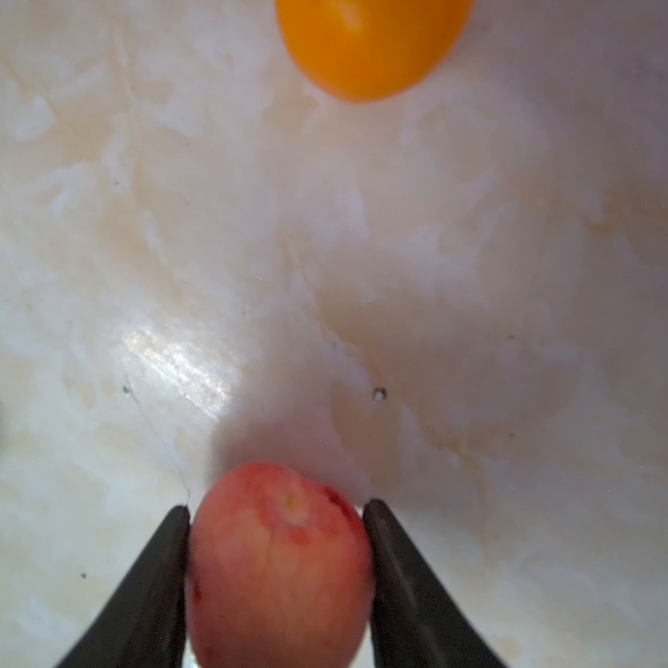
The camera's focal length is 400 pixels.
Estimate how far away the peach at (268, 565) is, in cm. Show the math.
Physical span ≈ 3.6 cm
Edges: (188, 565), (371, 565)
Span in the image = 371 − 188 = 183 px
Distance from the camera = focal length × physical span ÷ span in the image = 400 × 3.6 ÷ 183 = 7.9 cm
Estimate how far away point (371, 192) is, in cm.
8.9
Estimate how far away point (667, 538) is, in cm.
9.3
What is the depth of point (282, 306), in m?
0.096
